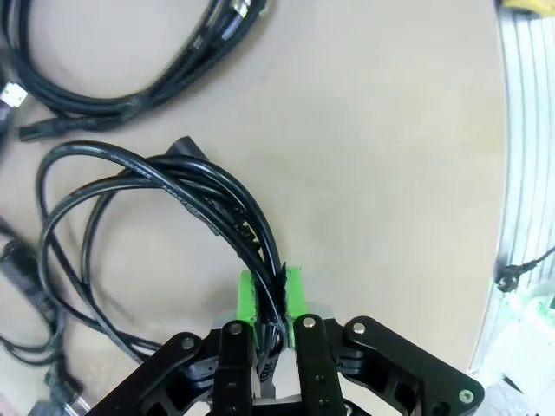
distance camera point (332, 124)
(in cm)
16.5 centimeters.
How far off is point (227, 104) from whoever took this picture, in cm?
15.9 centimeters.
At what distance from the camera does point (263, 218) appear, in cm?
14.2 centimeters.
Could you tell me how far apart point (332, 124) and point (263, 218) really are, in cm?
6.6 centimeters.
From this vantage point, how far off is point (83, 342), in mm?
217 millimeters.
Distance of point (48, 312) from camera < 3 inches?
No.
